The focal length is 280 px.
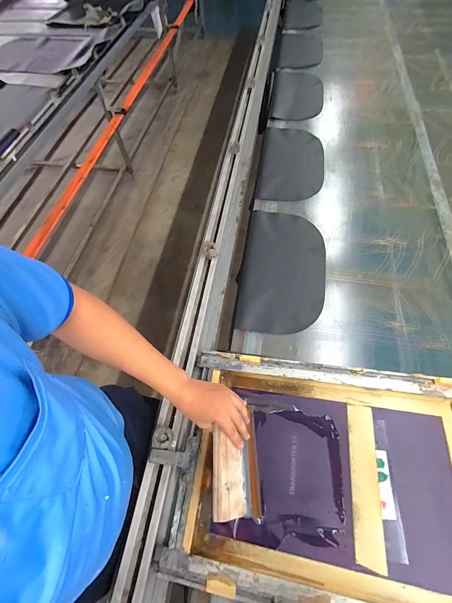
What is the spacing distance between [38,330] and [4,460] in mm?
139

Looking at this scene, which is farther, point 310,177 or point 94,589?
point 310,177

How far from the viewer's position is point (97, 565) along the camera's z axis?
350mm

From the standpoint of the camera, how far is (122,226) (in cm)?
180.1

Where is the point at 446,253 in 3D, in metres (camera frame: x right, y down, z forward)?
(0.608, -0.131, 0.767)

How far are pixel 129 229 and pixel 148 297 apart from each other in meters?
0.494

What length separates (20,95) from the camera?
129.2cm

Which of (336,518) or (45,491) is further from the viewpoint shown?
(336,518)

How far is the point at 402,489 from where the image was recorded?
1.624 ft

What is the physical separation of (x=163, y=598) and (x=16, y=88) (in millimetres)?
1928

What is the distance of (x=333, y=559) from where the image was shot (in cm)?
46.0

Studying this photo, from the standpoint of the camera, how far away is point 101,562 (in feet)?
1.173

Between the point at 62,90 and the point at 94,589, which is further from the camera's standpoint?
the point at 62,90

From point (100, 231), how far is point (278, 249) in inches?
52.62

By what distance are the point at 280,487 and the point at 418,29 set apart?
6.622 feet

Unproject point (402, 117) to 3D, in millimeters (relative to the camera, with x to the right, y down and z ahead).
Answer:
(678, -706, 1071)

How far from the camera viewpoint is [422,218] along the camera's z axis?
0.835 m

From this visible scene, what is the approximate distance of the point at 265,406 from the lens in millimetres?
597

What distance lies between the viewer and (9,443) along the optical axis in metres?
0.204

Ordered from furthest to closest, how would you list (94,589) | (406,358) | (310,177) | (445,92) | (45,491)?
(445,92) → (310,177) → (406,358) → (94,589) → (45,491)

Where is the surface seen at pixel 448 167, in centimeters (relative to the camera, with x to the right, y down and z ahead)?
(74.9, -45.1, 93.8)

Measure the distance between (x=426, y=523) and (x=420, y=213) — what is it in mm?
785

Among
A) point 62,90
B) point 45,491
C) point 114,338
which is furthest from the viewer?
point 62,90
